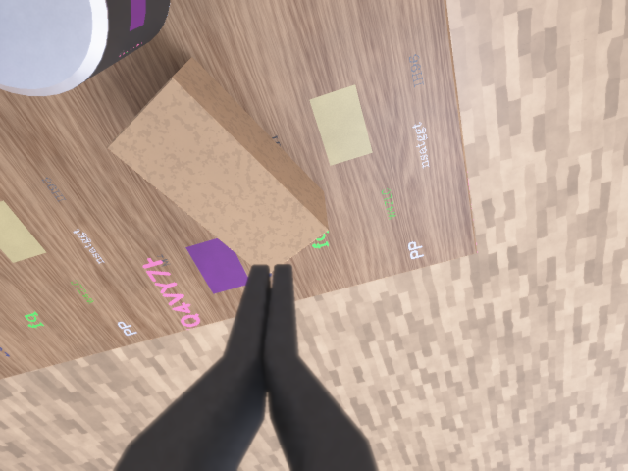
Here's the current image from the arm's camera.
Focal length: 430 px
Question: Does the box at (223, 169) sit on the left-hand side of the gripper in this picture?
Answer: Yes

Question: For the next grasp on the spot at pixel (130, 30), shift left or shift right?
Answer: Left

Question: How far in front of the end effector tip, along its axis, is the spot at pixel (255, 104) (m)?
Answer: 0.215m

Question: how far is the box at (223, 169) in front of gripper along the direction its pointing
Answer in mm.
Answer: 160mm

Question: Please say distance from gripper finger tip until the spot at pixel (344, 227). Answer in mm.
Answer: 249mm

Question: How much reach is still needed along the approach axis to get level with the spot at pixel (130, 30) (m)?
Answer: 0.134m

